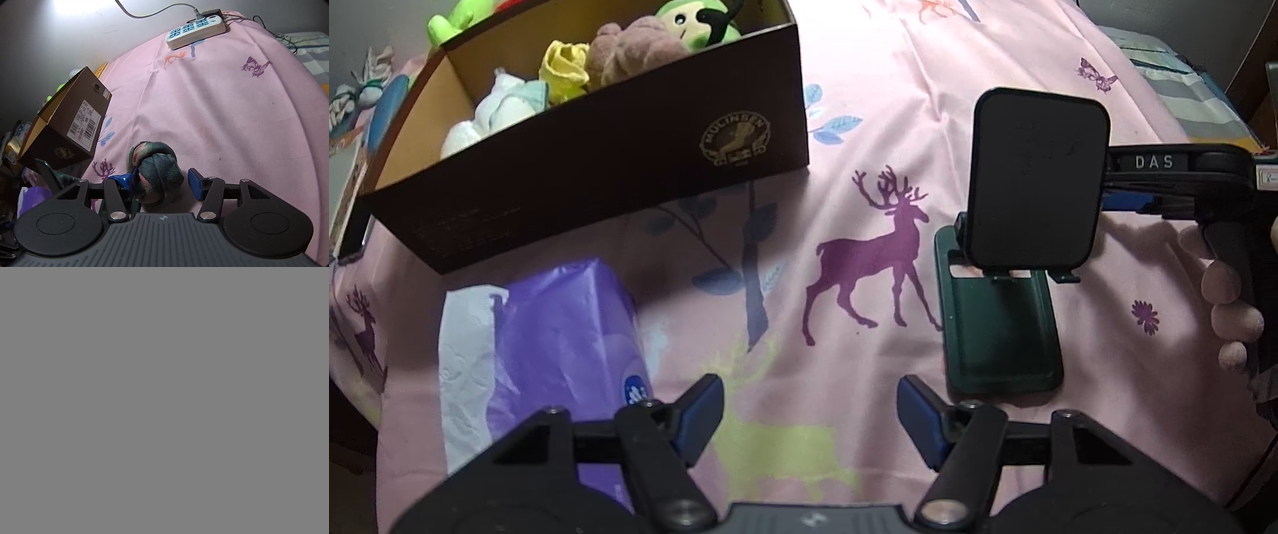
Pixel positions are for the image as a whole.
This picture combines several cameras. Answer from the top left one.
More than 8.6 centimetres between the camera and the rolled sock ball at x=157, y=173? Yes
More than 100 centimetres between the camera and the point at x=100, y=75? No
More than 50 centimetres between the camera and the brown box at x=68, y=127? No
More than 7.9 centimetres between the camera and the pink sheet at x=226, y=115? Yes
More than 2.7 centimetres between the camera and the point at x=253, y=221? Yes
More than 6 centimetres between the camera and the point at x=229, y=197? Yes
